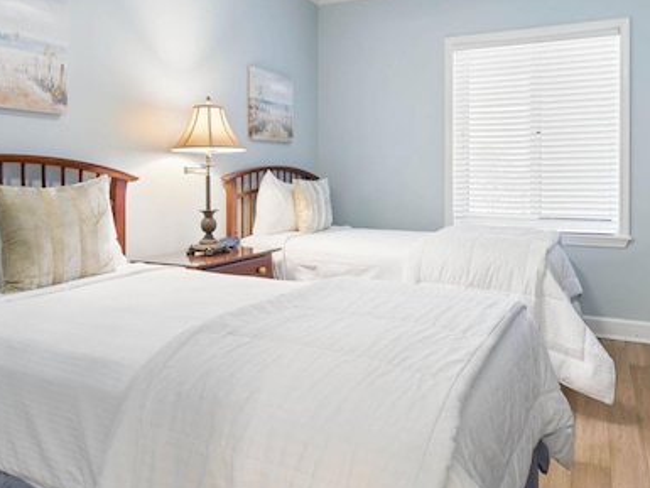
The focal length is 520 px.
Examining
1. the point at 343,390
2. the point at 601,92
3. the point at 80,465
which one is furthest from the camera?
the point at 601,92

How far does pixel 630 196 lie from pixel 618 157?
0.29 meters

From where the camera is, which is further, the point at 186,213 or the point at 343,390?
the point at 186,213

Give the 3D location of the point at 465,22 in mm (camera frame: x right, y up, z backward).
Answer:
(1112, 1751, -3892)

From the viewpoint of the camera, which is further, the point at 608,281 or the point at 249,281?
the point at 608,281

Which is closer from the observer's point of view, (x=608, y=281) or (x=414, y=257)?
(x=414, y=257)

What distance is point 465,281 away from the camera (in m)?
2.70

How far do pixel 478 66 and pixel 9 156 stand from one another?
3.21 metres

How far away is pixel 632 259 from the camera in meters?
3.51

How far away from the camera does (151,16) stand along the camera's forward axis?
9.38ft

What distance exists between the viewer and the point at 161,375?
3.66 feet

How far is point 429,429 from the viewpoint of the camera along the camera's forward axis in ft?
2.81

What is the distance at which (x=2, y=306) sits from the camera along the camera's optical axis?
1.66 m

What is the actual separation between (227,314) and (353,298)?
0.39m

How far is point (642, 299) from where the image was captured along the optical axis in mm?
3501

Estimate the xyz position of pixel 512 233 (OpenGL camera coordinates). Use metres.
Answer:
(1.14, 0.06, -3.03)

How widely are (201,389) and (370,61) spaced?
12.5 ft

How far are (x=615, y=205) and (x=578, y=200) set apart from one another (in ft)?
0.82

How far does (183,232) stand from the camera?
3212mm

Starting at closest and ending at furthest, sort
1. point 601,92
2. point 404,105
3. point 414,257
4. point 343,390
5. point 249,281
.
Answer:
1. point 343,390
2. point 249,281
3. point 414,257
4. point 601,92
5. point 404,105

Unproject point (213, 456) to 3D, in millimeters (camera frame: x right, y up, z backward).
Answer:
(-195, -378, -976)

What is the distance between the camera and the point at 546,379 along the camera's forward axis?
1480 millimetres

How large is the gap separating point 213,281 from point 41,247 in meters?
0.60
